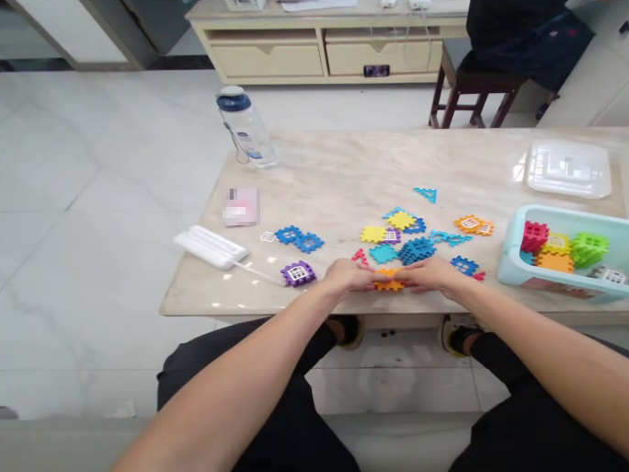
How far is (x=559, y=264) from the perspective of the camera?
43.3 cm

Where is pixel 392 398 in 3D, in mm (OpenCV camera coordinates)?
(223, 624, 772)

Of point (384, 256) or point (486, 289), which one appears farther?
point (384, 256)

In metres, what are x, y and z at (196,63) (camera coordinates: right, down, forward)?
(-0.709, -1.444, 2.172)

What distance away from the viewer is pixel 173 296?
0.61 metres

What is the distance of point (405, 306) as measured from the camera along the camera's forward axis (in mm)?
504

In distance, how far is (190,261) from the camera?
2.133ft

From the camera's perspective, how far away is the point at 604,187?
1.885 ft

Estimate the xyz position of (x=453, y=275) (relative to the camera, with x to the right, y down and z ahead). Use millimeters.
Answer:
(193, 73, 369)

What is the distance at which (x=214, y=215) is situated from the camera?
0.71 m

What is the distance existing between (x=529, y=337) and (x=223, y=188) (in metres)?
0.75

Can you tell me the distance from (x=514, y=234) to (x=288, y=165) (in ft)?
1.95

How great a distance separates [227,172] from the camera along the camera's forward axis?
821mm

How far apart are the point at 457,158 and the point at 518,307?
2.018 feet

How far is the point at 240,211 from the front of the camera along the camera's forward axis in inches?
27.97

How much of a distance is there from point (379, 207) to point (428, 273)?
295 millimetres

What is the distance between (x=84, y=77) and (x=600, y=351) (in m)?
3.05

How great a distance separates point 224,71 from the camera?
5.766 feet

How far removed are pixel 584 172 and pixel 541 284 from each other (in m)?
0.45

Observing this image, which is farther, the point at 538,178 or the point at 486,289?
the point at 538,178
